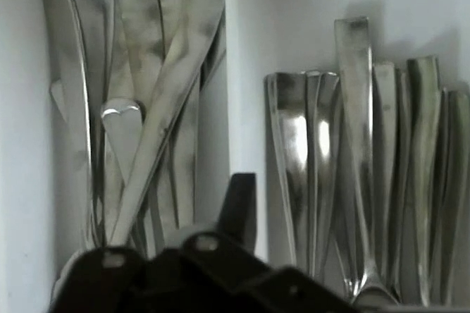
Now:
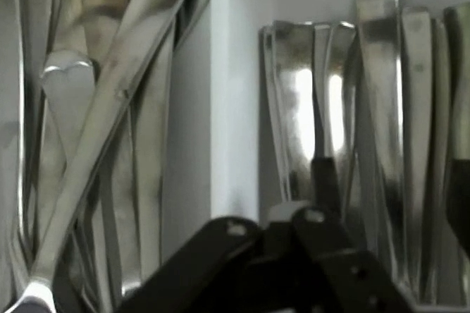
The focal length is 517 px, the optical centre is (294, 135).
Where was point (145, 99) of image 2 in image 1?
[180, 133]
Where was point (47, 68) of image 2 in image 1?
[106, 110]
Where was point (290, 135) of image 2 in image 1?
[289, 159]
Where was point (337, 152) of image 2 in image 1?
[325, 172]
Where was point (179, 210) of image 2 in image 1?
[209, 213]
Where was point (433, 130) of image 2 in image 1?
[397, 154]
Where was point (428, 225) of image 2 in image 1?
[392, 226]
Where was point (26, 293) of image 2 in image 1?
hidden
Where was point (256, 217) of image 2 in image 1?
[264, 220]
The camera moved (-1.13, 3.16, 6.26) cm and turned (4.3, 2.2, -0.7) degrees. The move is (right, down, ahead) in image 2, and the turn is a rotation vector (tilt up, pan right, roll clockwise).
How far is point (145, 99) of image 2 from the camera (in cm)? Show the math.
Match in image 1: (180, 133)
Lens distortion: small
With the camera's turn undone = (180, 133) rotated by (-4.3, -2.2, 0.7) degrees = (158, 170)
Shift in y = 170 - 99 = 71 px
Pixels from centre = 170 - 135 = 35 px
Depth = (focal length * move down - pixels from centre * move ahead) / shift = (517 * 3.16 - 35 * 6.26) / 71 = (1633.72 - 219.1) / 71 = 1414.62 / 71 = 19.9 cm
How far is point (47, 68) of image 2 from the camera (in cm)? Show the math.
Match in image 1: (106, 110)
Lens distortion: small
With the camera's turn undone = (106, 110) rotated by (-4.3, -2.2, 0.7) degrees = (83, 146)
Shift in y = 146 - 68 = 78 px
Pixels from centre = 146 - 135 = 11 px
Depth = (focal length * move down - pixels from centre * move ahead) / shift = (517 * 3.16 - 11 * 6.26) / 78 = (1633.72 - 68.86) / 78 = 1564.86 / 78 = 20.1 cm
